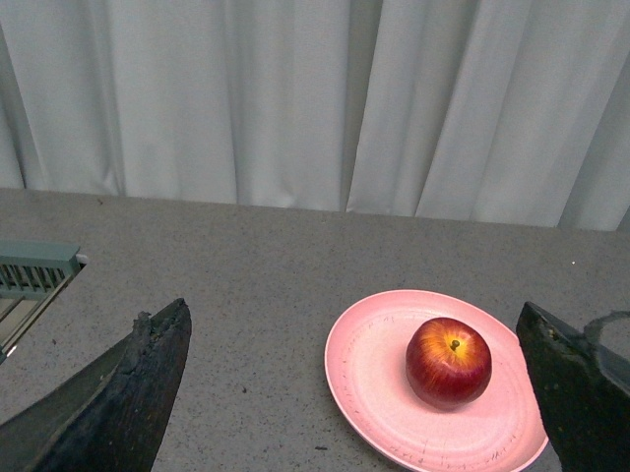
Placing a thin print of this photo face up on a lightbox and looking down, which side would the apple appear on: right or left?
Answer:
Right.
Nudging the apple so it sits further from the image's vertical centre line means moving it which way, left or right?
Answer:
Right.
